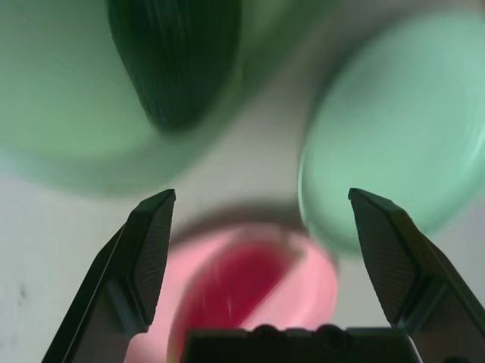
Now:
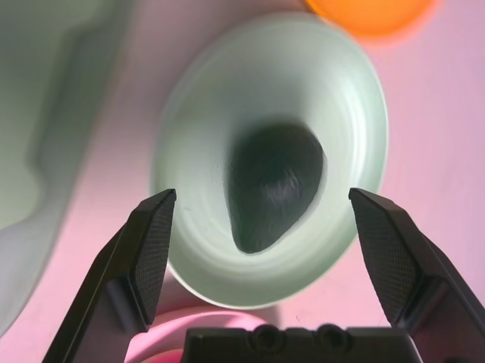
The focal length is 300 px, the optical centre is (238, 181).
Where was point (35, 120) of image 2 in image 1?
[264, 30]
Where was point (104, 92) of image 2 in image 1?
[317, 26]
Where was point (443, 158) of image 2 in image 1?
out of view
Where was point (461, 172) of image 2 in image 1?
out of view
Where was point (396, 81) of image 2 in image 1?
out of view
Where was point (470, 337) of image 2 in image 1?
on the gripper
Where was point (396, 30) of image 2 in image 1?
out of view
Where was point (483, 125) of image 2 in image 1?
out of view
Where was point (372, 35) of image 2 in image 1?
out of view
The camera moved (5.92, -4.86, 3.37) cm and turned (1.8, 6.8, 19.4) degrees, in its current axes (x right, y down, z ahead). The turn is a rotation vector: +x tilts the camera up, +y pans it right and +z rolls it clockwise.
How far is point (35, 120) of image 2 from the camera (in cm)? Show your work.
Same point in image 1: (264, 30)
Lens distortion: small
With the camera's turn undone = (264, 30) rotated by (-1.8, -6.8, -19.4) degrees = (179, 46)
Parallax in x = 179 - 35 = 144 px
Pixels from centre = 179 - 238 = -59 px
Depth = (focal length * move right - pixels from centre * move ahead) / parallax = (300 * 5.92 - (-59) * 3.37) / 144 = (1776 - (-198.83)) / 144 = 1974.83 / 144 = 13.7 cm
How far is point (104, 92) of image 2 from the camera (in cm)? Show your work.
Same point in image 1: (317, 26)
Lens distortion: small
With the camera's turn undone = (317, 26) rotated by (-1.8, -6.8, -19.4) degrees = (227, 29)
Parallax in x = 227 - 104 = 123 px
Pixels from centre = 227 - 238 = -11 px
Depth = (focal length * move right - pixels from centre * move ahead) / parallax = (300 * 5.92 - (-11) * 3.37) / 123 = (1776 - (-37.07)) / 123 = 1813.07 / 123 = 14.7 cm
